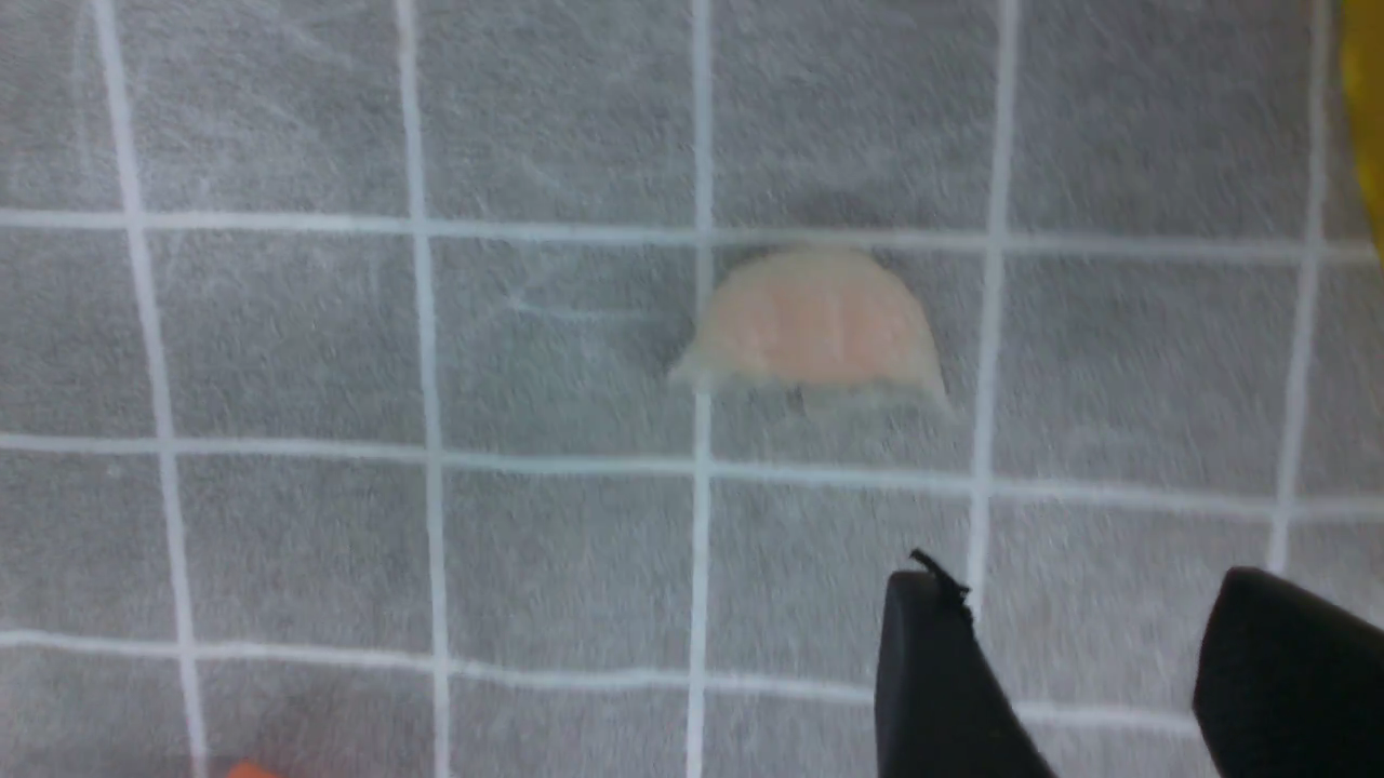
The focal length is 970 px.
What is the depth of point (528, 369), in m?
0.17
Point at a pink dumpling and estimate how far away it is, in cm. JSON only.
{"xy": [812, 323], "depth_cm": 16.1}
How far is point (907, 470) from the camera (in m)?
0.17
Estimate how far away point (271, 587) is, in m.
0.17
